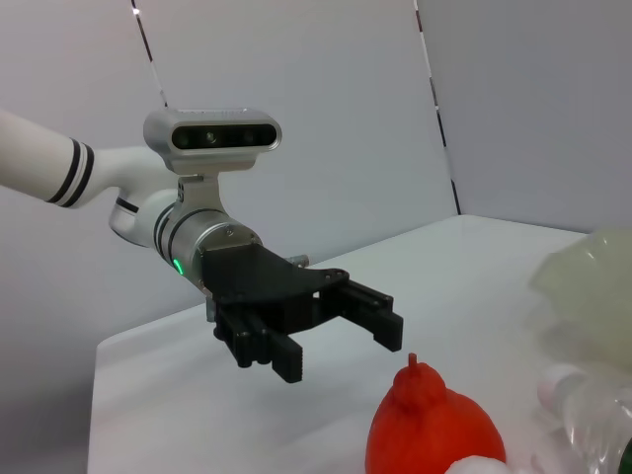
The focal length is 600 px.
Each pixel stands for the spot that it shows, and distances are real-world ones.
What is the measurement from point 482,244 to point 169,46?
1.649ft

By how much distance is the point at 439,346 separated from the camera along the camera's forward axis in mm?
548

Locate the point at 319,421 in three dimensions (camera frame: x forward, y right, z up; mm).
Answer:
(475, -2, -145)

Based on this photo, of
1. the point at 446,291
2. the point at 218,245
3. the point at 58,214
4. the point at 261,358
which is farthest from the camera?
the point at 58,214

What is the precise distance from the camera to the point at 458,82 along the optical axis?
88.9 cm

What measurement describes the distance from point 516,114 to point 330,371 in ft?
1.476

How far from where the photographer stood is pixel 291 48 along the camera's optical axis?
872 mm

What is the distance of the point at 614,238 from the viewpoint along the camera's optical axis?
1.781ft

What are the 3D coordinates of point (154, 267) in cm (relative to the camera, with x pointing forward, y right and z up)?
(86.7, -24.3, -4.1)

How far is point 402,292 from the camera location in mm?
710

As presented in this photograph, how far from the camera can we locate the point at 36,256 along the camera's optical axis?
81.4cm

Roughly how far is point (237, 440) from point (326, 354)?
0.471 feet

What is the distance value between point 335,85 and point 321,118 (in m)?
0.053

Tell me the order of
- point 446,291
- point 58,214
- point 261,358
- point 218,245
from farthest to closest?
point 58,214 → point 446,291 → point 218,245 → point 261,358

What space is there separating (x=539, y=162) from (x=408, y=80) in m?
0.260

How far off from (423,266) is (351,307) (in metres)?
0.442

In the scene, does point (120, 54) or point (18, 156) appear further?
point (120, 54)

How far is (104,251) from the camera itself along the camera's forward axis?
2.758 ft

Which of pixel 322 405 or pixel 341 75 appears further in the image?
pixel 341 75

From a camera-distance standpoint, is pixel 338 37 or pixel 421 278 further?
pixel 338 37

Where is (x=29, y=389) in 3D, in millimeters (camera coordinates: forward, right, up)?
(842, -409, -211)

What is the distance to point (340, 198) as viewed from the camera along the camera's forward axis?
94.1cm

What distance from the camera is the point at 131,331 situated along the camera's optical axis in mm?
841
